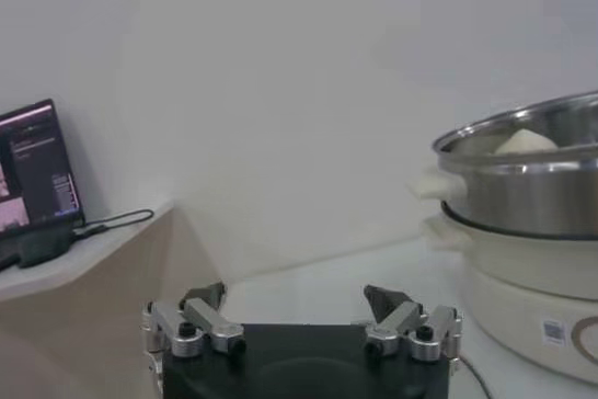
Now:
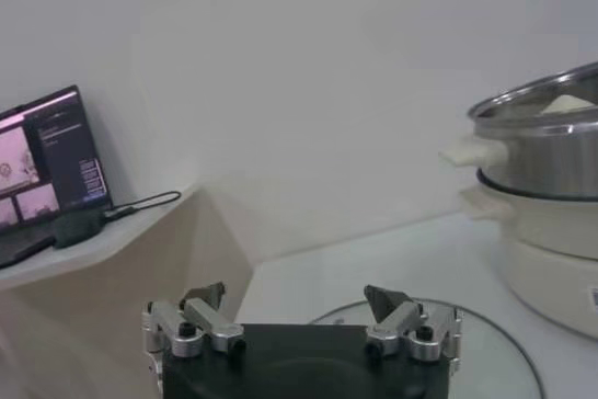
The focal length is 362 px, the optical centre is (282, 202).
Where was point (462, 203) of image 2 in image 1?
[427, 231]
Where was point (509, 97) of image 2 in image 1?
[472, 129]
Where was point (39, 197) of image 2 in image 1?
[8, 211]
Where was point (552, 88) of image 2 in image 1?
[511, 122]
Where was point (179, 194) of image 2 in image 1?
[151, 213]
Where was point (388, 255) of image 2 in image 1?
[359, 278]
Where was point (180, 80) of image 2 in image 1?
[158, 98]
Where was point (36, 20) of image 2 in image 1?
[13, 32]
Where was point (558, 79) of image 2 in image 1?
[516, 114]
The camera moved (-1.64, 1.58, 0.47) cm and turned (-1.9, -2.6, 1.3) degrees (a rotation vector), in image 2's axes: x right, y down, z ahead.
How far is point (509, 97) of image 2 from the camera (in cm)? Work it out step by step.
In image 1: (472, 129)
Lens distortion: small
Without the rotation = (472, 129) rotated by (1.9, 2.6, -1.3) degrees = (493, 110)
Disparity in x = 493 − 509 = -16 px
Pixels from centre = 493 − 282 = 211 px
Depth = (focal length × move right − pixels from centre × move ahead) / disparity = (362 × (-1.64) − 211 × 0.47) / (-16) = (-593.68 − 99.17) / (-16) = -692.85 / (-16) = 43.3 cm
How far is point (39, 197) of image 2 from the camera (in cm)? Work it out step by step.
In image 1: (8, 211)
Lens distortion: small
Without the rotation = (8, 211) rotated by (1.9, 2.6, -1.3) degrees = (33, 205)
Disparity in y = 205 − 197 = 8 px, too small to triangulate
Estimated depth ≈ 74.0 cm
